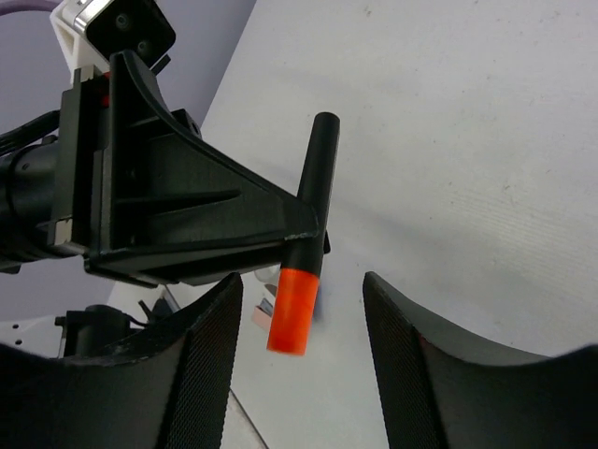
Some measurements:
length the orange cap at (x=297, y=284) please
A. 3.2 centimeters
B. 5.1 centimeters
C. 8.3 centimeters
A

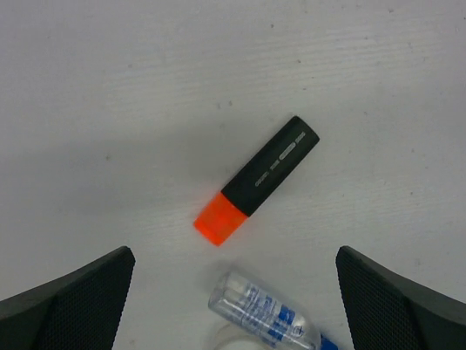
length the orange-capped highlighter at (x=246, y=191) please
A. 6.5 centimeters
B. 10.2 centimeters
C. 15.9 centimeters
B

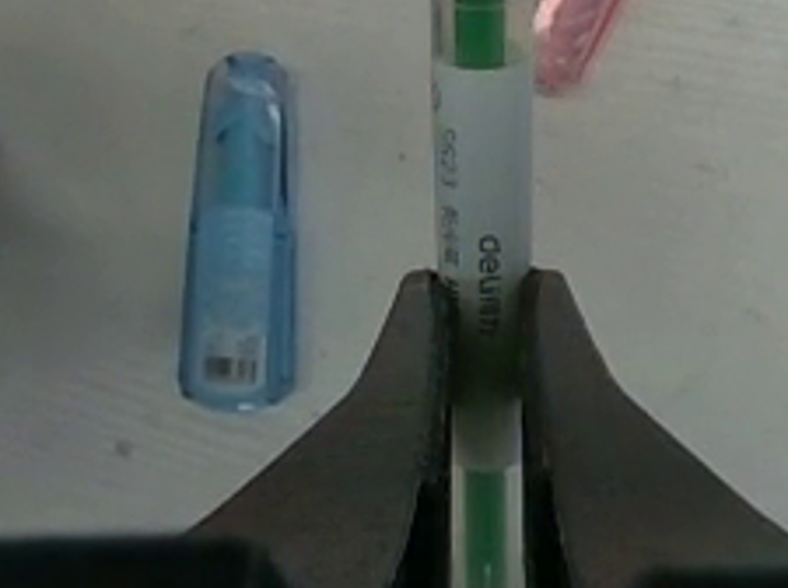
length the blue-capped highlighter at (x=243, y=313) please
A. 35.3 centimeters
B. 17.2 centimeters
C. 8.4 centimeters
C

